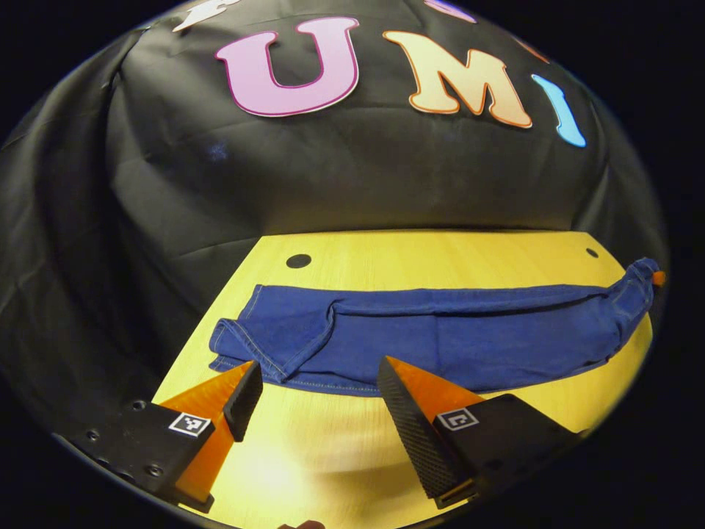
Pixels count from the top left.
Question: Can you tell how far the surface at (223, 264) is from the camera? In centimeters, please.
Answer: Approximately 60.2 centimetres.

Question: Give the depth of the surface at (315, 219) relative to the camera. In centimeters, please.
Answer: Approximately 54.0 centimetres.

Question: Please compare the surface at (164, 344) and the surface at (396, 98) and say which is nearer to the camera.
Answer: The surface at (396, 98).

